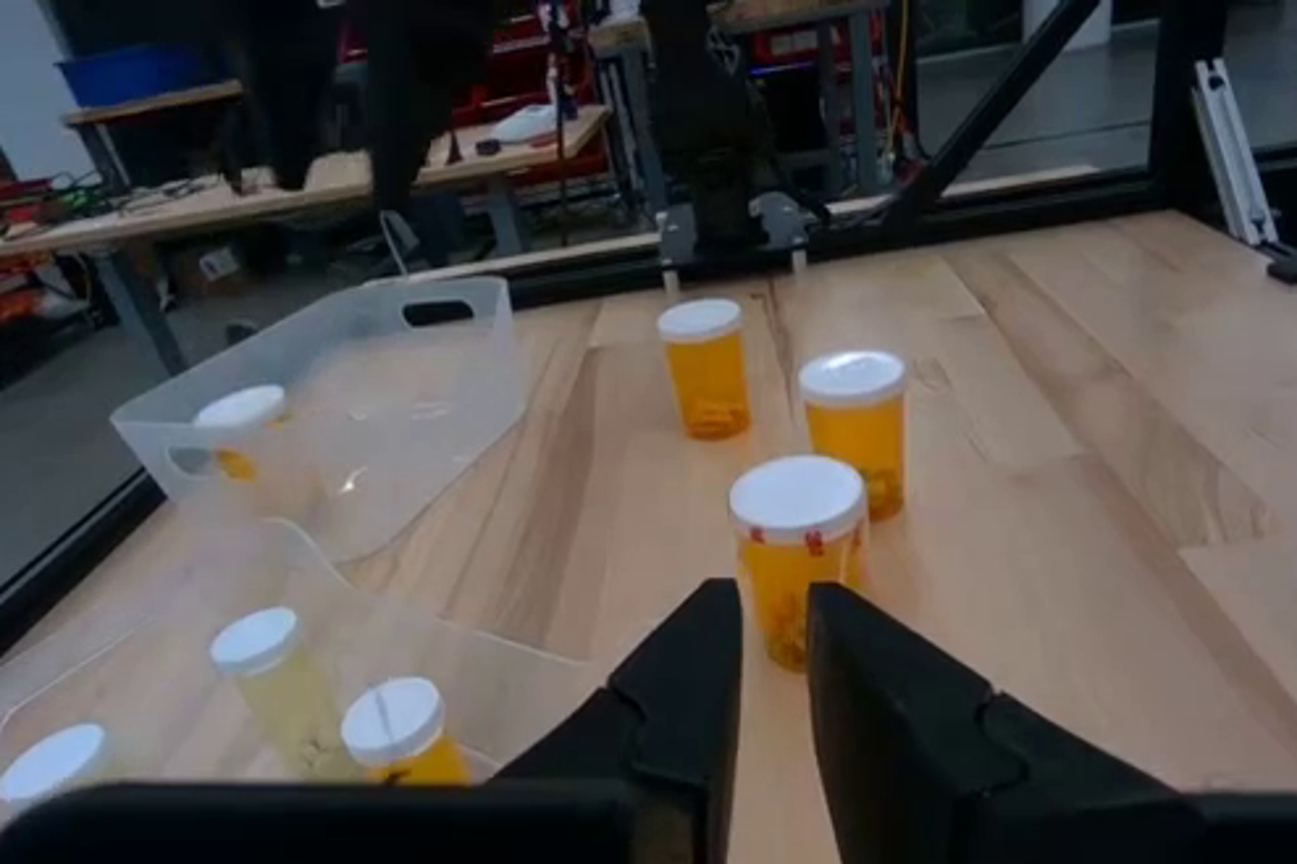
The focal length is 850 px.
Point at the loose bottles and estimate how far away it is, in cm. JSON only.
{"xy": [796, 537], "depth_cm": 27.5}
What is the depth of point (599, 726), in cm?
6.8
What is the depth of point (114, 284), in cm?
274.5
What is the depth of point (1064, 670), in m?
0.29
